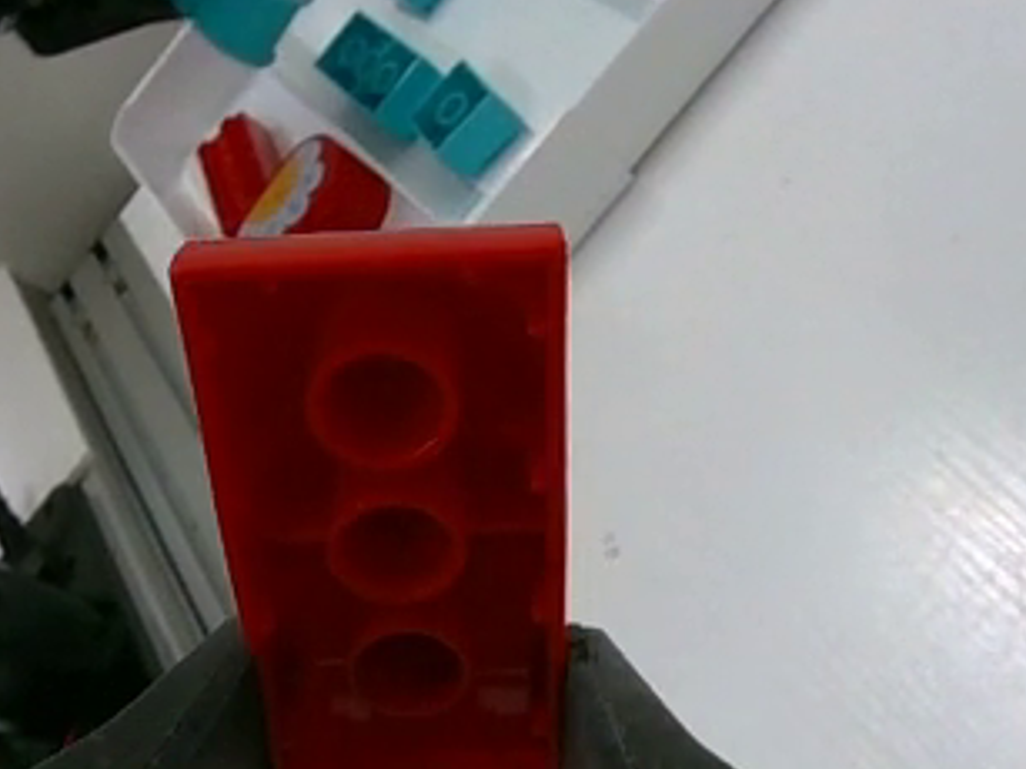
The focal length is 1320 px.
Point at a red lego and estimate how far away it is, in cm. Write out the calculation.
Pixel: (375, 369)
Edges: (218, 513), (562, 503)
Span in the image = √((562 - 218)² + (513 - 503)²) = 344 px
Physical span ≈ 3.2 cm
Distance = focal length × physical span / span in the image = 1320 × 3.2 / 344 = 12.3 cm
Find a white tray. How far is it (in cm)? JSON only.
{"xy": [619, 61], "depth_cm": 42.2}
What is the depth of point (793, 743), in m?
0.338
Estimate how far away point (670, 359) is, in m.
0.411
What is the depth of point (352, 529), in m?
0.124
